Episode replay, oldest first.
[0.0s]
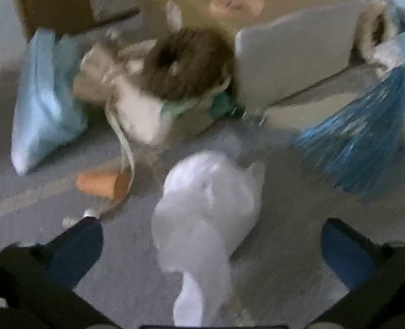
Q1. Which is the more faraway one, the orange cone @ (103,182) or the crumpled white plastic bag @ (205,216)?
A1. The orange cone, by depth.

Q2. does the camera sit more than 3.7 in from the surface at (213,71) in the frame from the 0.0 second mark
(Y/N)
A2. Y

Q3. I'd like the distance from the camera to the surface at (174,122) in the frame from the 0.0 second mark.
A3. About 7.3 in from the camera.

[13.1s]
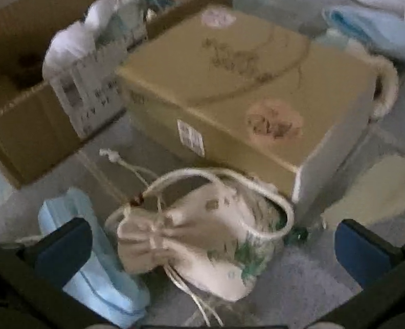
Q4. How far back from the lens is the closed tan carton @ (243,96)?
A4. Roughly 7.7 in.

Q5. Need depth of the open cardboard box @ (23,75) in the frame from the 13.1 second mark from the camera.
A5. Maybe 11.7 in.

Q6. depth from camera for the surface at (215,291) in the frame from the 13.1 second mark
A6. The camera is 6.9 in from the surface at (215,291) in the frame from the 13.1 second mark.

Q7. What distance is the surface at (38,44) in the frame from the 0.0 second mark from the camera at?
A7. Looks like 8.1 in.

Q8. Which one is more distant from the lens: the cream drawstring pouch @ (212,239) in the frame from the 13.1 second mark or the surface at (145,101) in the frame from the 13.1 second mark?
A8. The surface at (145,101) in the frame from the 13.1 second mark, I'd say.

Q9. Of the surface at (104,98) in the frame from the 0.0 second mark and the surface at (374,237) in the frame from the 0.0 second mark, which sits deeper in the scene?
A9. That would be the surface at (104,98) in the frame from the 0.0 second mark.

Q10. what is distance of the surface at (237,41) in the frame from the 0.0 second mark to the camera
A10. Maybe 7.0 in.

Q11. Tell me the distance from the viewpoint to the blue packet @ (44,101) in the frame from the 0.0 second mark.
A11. Maybe 7.3 in.

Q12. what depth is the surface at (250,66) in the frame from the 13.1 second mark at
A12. Estimated at 8.2 in.

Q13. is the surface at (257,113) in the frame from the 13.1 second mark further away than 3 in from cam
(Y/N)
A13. Y

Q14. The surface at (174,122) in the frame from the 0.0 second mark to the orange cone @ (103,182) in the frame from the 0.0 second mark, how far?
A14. Roughly 1.8 in.

